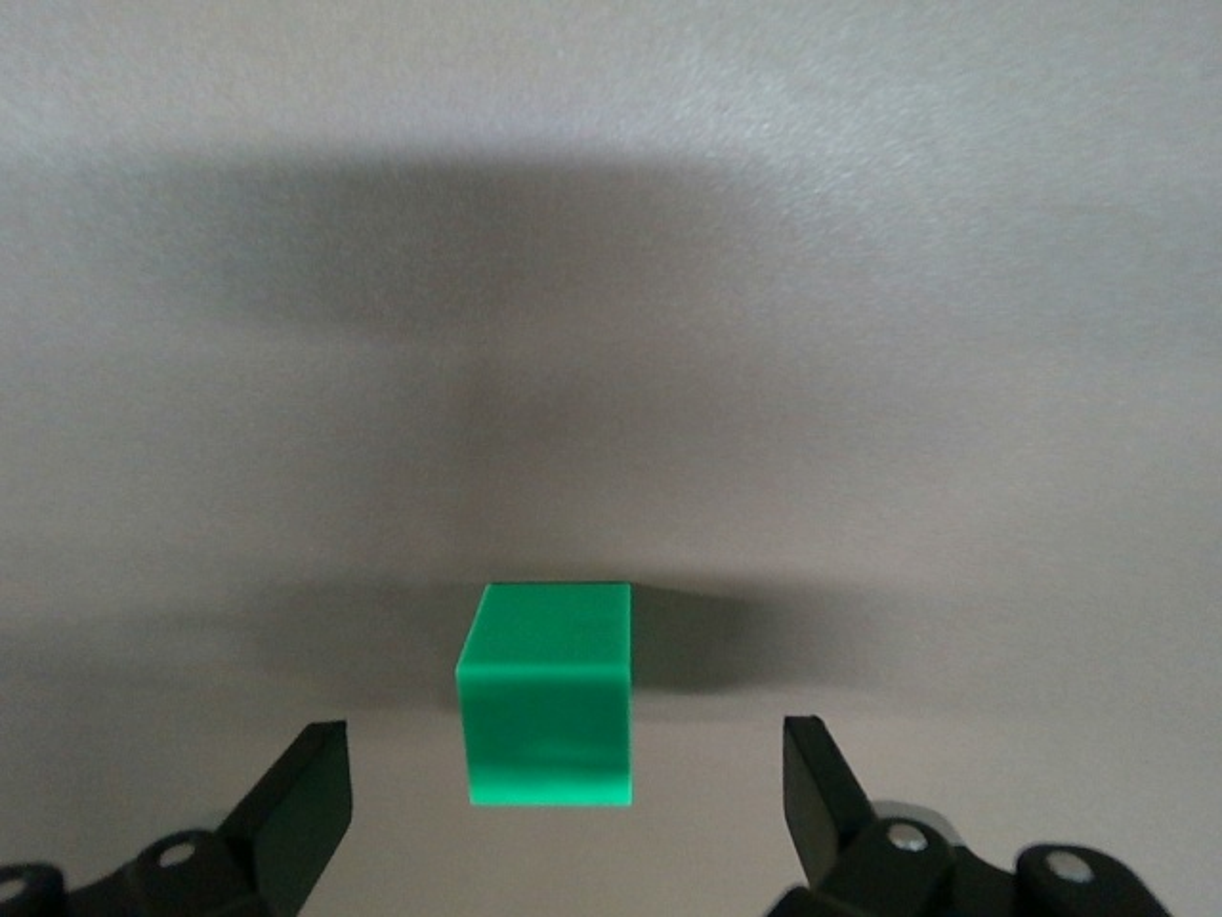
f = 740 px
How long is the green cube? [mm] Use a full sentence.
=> The object referred to as the green cube is roughly 47 mm long.
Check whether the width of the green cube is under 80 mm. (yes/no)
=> Yes.
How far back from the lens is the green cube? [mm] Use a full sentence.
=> Along the camera's viewing axis, the green cube is 145 mm out.
